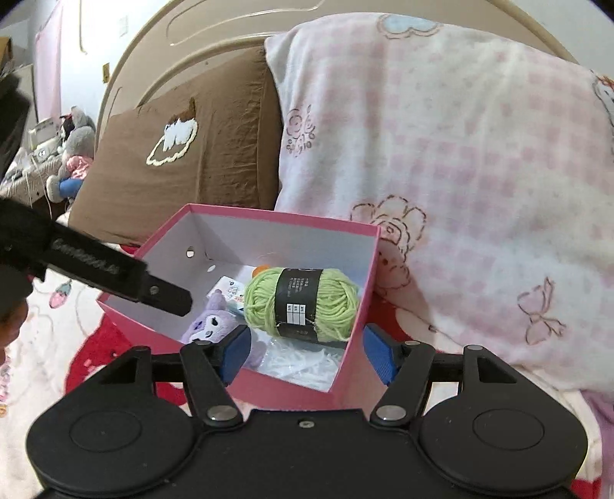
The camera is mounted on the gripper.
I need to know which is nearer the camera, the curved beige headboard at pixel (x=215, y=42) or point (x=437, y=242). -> point (x=437, y=242)
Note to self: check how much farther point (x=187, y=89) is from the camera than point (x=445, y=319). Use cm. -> around 13.3 cm
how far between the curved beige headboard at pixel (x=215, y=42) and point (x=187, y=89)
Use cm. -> around 11.5 cm
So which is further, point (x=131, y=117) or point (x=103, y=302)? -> point (x=131, y=117)
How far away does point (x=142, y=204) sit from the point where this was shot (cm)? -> around 48.0 cm
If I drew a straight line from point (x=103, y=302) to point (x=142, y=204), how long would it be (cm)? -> around 26.9 cm
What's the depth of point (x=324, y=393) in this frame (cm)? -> around 18.6 cm
